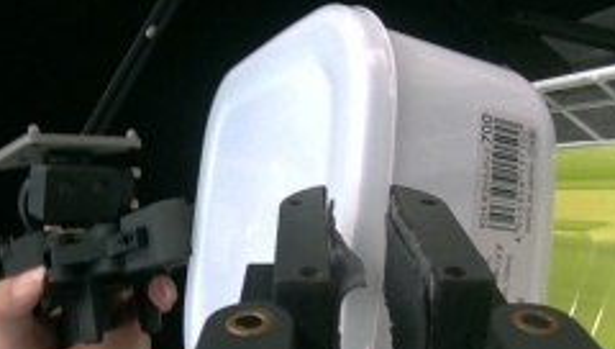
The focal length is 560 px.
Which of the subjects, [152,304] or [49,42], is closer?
[152,304]

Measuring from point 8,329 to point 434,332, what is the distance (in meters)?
0.24

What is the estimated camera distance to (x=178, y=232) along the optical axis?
214mm

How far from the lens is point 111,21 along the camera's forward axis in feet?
3.73

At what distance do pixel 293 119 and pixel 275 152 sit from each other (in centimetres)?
1.6

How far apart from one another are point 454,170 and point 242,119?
0.09 metres

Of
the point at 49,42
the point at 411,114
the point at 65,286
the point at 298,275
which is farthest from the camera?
the point at 49,42

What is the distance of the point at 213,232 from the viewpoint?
19.9cm

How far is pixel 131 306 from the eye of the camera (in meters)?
0.28

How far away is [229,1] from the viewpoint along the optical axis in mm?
1228

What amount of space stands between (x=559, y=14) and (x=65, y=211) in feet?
4.60

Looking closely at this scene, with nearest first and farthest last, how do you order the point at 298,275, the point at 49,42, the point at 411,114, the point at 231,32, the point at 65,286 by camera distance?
the point at 298,275 → the point at 411,114 → the point at 65,286 → the point at 49,42 → the point at 231,32

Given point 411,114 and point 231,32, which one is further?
point 231,32

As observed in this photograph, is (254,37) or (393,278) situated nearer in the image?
(393,278)

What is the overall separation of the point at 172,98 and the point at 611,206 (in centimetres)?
109.7

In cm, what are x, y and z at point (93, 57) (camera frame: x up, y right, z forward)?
(23.1, -42.6, 112.2)

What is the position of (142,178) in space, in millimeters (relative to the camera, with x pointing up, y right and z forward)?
(-9, -344, 1165)

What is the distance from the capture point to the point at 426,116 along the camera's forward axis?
119mm

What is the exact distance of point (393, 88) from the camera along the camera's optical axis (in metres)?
0.11

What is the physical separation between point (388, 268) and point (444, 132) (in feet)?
0.13

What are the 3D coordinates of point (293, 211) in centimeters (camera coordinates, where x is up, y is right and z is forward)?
(-0.7, -0.2, 9.8)

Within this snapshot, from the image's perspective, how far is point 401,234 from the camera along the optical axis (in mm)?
94

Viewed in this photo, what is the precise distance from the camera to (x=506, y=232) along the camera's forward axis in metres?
0.14
